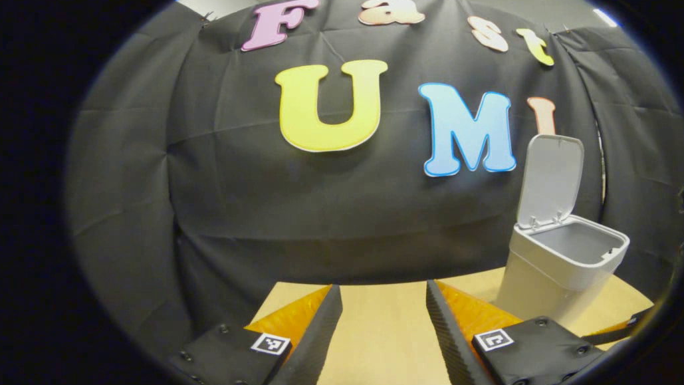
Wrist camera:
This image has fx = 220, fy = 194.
In this photo, of pixel x=300, y=173 and pixel x=478, y=305, the more distant one is pixel x=300, y=173.
Pixel x=307, y=74 has a depth from the camera of 22.9 in.
Pixel x=488, y=275 has a depth from the camera of 20.8 in.
Judging by eye, pixel x=390, y=342 is 14.4 in from the camera.
From where the picture was taken, pixel x=349, y=314 is about 19.3 in away.
The camera sees pixel x=454, y=50 at a depth of 20.5 in.
